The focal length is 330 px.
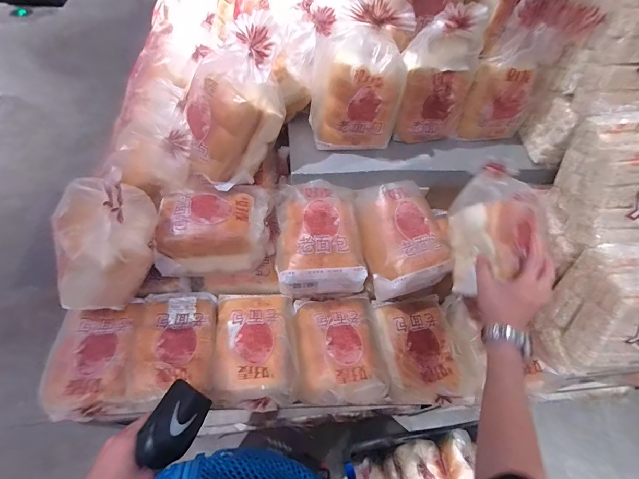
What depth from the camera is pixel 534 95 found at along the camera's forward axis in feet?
2.08

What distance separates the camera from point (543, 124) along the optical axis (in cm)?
66.8

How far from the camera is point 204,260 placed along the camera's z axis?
1.957 ft

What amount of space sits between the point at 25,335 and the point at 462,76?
5.946ft

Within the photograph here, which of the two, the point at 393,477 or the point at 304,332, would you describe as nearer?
the point at 304,332

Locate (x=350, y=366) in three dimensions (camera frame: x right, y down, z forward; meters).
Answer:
(0.053, 0.216, 0.561)

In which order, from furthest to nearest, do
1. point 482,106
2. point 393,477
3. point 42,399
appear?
point 393,477 > point 482,106 > point 42,399

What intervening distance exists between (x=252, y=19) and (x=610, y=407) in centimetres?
186.7

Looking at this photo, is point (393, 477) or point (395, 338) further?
point (393, 477)

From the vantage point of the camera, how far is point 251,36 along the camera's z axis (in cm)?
52.8

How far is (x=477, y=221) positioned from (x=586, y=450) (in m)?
1.41

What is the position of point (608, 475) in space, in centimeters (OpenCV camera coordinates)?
(113.2, 92.3, 128.6)

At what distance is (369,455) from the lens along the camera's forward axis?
42.21 inches

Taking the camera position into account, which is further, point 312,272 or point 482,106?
point 482,106

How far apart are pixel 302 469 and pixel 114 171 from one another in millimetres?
494

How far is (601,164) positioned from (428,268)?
31.9 cm

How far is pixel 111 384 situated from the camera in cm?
52.7

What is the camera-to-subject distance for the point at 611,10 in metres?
0.51

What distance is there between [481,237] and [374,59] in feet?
1.11

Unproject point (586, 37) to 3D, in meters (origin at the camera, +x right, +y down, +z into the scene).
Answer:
(0.454, -0.343, 0.559)

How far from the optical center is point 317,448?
1323 millimetres

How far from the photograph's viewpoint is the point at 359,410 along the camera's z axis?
1073 millimetres

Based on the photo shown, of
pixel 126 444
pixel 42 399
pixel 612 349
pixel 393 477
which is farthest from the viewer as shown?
pixel 393 477
